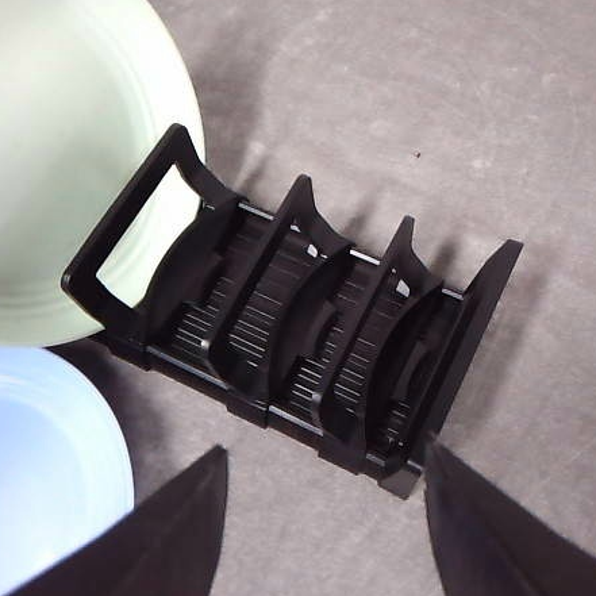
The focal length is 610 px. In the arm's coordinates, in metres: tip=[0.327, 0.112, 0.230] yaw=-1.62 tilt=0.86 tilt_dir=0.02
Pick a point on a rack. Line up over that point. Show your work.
Rack: at (299, 327)
Spot straight below the gripper: (354, 570)
Gap right in the image ≈ -0.027 m
Gap up in the image ≈ 0.119 m
Image right, in the arm's axes = (cos(yaw), sin(yaw)) = (cos(-1.62), sin(-1.62)) = (-0.049, -0.999)
Image up, in the arm's axes = (-sin(yaw), cos(yaw)) = (0.999, -0.049)
Move = gap right × image right + gap up × image up = -0.027 × (-0.049, -0.999) + 0.119 × (0.999, -0.049) = (0.120, 0.021) m
Goal = tip + move = (0.327, 0.112) + (0.120, 0.021) = (0.447, 0.133) m
Distance to move = √(0.120² + 0.021²) = 0.122 m
Lined up to begin with (within 0.02 m)? 0.122 ≥ 0.02, so no
